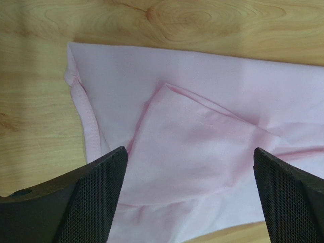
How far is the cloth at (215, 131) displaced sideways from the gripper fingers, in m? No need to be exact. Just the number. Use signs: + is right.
0.03

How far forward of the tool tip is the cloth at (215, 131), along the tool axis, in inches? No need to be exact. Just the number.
3

